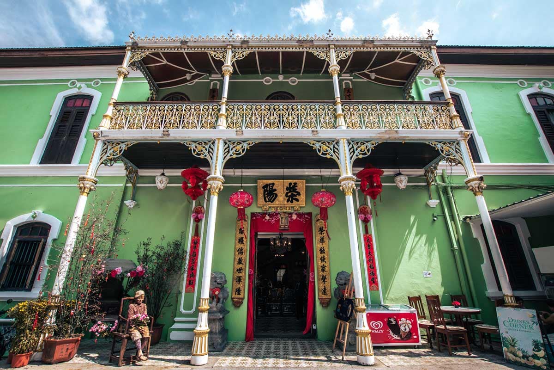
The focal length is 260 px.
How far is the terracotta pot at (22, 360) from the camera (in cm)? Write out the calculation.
Endpoints: (10, 367), (32, 352)
Real size ≈ 44.1 cm
Size in pixels = √((32 - 10)² + (367 - 352)²) = 27 px
Depth = focal length × real size / size in pixels = 260 × 44.1 / 27 = 424.7 cm
